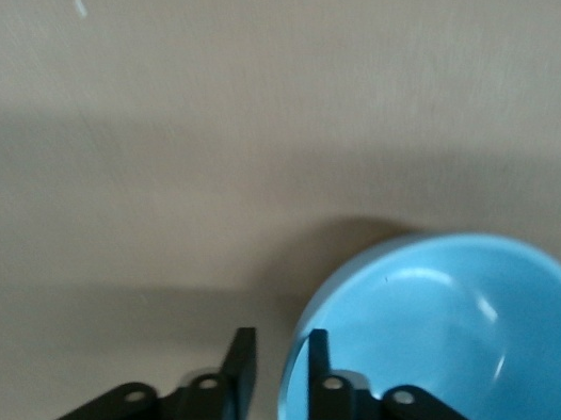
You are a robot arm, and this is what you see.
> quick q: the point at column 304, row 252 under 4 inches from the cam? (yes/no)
No
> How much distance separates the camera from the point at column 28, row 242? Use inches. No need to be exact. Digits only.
7
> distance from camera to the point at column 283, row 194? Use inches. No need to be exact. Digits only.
7
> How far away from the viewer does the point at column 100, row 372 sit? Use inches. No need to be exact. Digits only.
8
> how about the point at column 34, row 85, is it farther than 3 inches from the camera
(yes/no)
Yes
